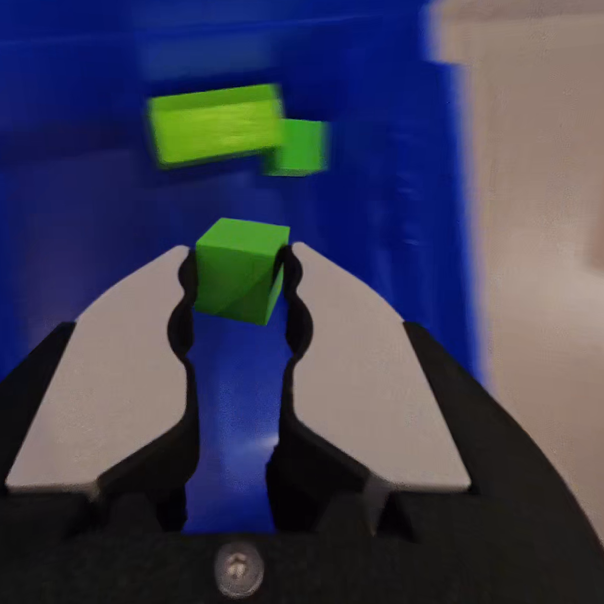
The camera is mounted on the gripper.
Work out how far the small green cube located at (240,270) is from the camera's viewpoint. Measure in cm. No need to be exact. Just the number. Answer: 12
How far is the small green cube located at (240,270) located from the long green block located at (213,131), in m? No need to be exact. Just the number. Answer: 0.10
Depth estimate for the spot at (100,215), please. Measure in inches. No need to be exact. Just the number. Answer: 8
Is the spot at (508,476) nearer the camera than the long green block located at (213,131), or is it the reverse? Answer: spot at (508,476)
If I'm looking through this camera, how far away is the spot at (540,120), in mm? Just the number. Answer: 321
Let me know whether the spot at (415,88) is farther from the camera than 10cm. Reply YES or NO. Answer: YES.
